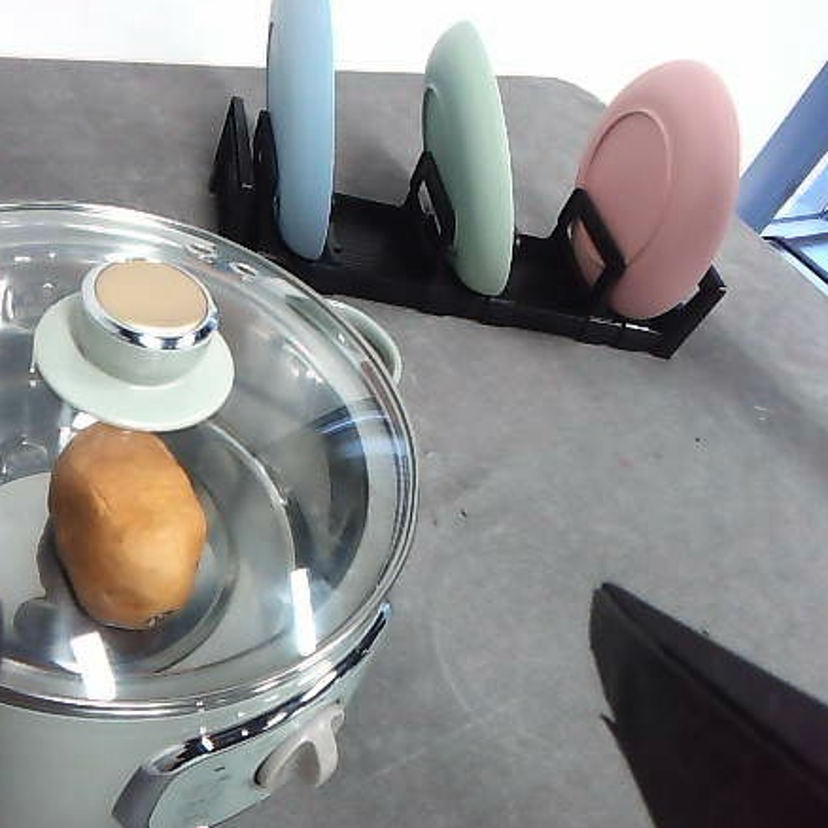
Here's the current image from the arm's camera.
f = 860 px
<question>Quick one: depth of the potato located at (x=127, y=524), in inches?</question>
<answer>Approximately 13.3in.</answer>
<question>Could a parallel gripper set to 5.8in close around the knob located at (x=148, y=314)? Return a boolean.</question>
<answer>True</answer>
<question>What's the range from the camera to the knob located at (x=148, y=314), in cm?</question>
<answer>It's 28.4cm away.</answer>
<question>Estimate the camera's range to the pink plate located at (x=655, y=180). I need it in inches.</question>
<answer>The camera is 25.8in from the pink plate located at (x=655, y=180).</answer>
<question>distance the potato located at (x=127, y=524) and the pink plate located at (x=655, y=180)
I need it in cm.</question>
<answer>Roughly 50.9cm in a straight line.</answer>
